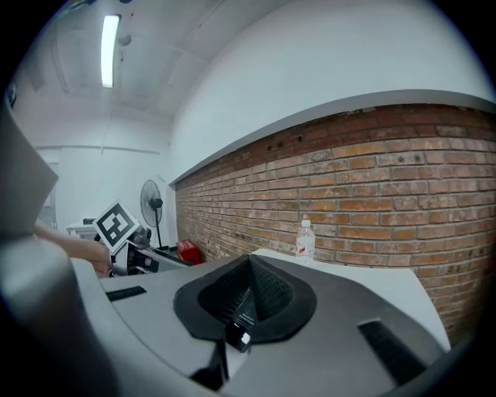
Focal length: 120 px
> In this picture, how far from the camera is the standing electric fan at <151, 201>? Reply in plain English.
The standing electric fan at <151, 201> sits about 168.1 centimeters away.
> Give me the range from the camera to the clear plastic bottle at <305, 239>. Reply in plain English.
Somewhere near 39.1 centimeters.
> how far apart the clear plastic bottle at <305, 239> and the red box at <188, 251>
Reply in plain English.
That's roughly 127.2 centimeters.
